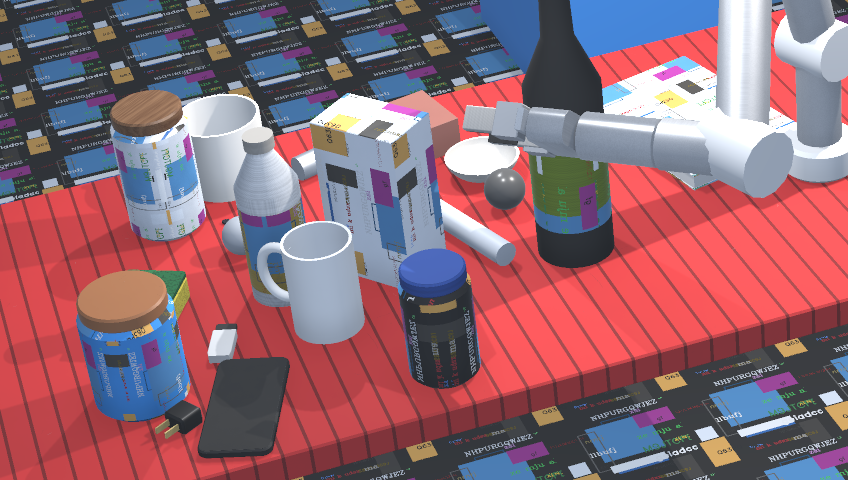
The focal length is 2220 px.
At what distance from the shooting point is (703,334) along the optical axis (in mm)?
2058

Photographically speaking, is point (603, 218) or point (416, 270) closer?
point (416, 270)

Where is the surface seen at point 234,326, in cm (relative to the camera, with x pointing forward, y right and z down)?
(214.2, -18.3, 8.3)

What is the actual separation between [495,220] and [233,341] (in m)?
0.315

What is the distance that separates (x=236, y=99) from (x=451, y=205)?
270 mm

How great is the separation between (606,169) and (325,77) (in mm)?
1988

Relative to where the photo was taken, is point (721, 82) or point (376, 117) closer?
point (721, 82)

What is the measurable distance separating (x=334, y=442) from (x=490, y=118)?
325mm

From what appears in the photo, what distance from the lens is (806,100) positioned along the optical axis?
7.287ft

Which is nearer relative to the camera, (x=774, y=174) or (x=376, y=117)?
(x=774, y=174)

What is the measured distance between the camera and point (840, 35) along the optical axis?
2171 millimetres

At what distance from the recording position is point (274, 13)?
4.327m

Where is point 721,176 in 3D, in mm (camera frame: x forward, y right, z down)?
(1838, 246, -53)

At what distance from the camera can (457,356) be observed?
2010 mm

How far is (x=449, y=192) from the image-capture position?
7.607ft

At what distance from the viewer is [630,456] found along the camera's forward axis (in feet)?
10.050

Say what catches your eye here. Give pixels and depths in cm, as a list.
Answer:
- mug [318, 281]: 207.4 cm
- jar [157, 165]: 224.5 cm

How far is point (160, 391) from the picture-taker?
202.7 centimetres
